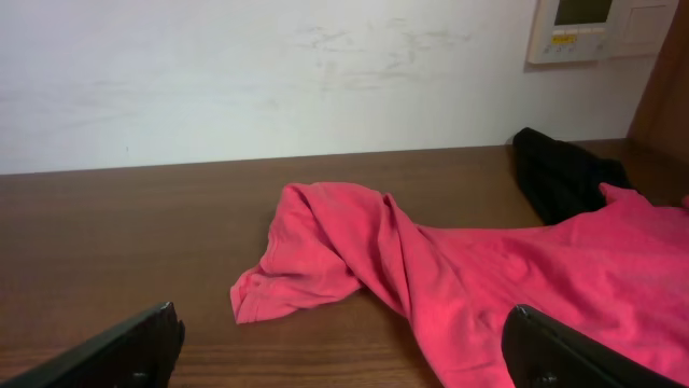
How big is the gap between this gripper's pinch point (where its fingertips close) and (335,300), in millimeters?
234

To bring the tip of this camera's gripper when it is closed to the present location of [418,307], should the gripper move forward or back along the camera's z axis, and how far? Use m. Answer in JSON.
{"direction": "forward", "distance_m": 0.175}

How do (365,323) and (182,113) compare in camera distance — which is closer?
(365,323)

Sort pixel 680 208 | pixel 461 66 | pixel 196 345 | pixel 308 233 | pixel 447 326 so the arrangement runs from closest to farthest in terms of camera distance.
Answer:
pixel 447 326, pixel 196 345, pixel 308 233, pixel 680 208, pixel 461 66

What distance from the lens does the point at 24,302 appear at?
13.48 inches

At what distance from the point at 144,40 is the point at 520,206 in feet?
1.930

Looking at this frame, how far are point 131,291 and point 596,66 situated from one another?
742 mm

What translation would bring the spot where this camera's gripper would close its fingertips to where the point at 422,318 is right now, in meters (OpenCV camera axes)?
(0.062, 0.060, 0.169)

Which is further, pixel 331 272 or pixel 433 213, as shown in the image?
pixel 433 213

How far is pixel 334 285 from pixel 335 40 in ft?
1.257

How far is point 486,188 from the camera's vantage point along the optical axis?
0.497m

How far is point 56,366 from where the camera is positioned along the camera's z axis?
0.059 m

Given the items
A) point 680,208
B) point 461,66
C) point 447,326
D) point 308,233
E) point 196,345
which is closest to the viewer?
point 447,326

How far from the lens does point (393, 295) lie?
30.5 centimetres

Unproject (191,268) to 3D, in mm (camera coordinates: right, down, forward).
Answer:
(-162, 82, 375)

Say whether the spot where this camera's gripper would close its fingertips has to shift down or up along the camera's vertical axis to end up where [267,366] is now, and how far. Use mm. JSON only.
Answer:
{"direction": "down", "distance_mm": 100}

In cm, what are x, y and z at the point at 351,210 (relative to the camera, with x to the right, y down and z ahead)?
(1.1, 1.9, 37.1)

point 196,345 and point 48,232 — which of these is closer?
point 196,345

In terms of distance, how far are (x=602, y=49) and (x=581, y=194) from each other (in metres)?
0.301

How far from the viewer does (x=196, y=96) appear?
566mm

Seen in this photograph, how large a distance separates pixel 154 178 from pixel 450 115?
0.510m

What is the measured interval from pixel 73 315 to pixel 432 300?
12.94 inches

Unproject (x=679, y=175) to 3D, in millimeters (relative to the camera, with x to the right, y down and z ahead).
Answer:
(502, -27, 513)

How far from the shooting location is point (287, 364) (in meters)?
0.271

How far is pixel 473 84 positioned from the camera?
0.579 meters

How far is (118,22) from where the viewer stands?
1.666 feet

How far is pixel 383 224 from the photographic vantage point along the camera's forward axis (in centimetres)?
34.2
